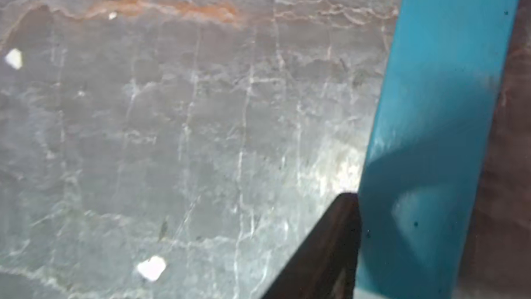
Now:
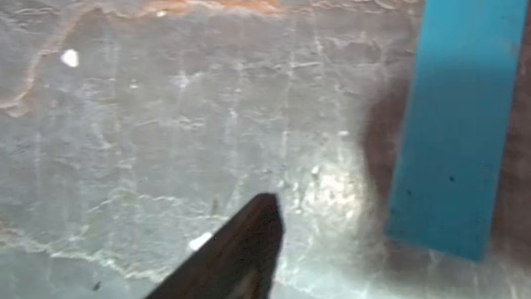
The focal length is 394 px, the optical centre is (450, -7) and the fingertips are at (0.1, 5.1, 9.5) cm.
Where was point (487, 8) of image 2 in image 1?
[465, 33]
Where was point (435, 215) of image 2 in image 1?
[395, 263]
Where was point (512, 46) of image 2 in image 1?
[491, 77]
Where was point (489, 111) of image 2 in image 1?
[462, 146]
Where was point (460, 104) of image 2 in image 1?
[430, 138]
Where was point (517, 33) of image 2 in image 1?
[498, 62]
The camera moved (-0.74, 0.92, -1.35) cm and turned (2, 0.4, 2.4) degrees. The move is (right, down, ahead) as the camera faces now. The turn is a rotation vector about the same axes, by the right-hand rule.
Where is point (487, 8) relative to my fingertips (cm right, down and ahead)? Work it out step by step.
In image 1: (465, 33)
Lens distortion: small
With the camera's turn undone = (465, 33) rotated by (-2, -0.4, -2.4) degrees = (464, 46)
Parallax in y = 46 − 8 = 38 px
Pixels from centre = 46 − (-7) = 53 px
Depth = (focal length × move down − pixels from centre × move ahead) ÷ parallax = (394 × 0.92 − 53 × (-1.35)) ÷ 38 = (362.48 − (-71.55)) ÷ 38 = 434.03 ÷ 38 = 11.4 cm
Right of the camera = (x − centre x) × depth ÷ focal length = (487 − 450) × 11.4 ÷ 394 = 1.1 cm
Down from the camera = (y − centre y) × depth ÷ focal length = (8 − (-7)) × 11.4 ÷ 394 = 0.4 cm
From the fingertips = (right, down, depth) − fingertips = (1.1, 0.4, 11.4) − (0.1, 5.1, 9.5) = (1.0, -4.7, 1.9) cm
If I closed now, would that point be between the fingertips? no
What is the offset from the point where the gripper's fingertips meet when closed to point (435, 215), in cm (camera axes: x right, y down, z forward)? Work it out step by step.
In image 1: (395, 263)
Lens distortion: small
With the camera's turn undone = (395, 263) rotated by (-2, -0.4, -2.4) degrees = (403, 286)
Parallax in y = 286 − 215 = 71 px
Pixels from centre = 286 − (-7) = 293 px
Depth = (focal length × move down − pixels from centre × move ahead) ÷ parallax = (394 × 0.92 − 293 × (-1.35)) ÷ 71 = (362.48 − (-395.55)) ÷ 71 = 758.03 ÷ 71 = 10.7 cm
Right of the camera ≈ -0.4 cm
Down from the camera ≈ 5.6 cm
From the fingertips = (right, down, depth) − fingertips = (-0.4, 5.6, 10.7) − (0.1, 5.1, 9.5) = (-0.5, 0.5, 1.2) cm
If I closed now, would that point be between the fingertips? maybe
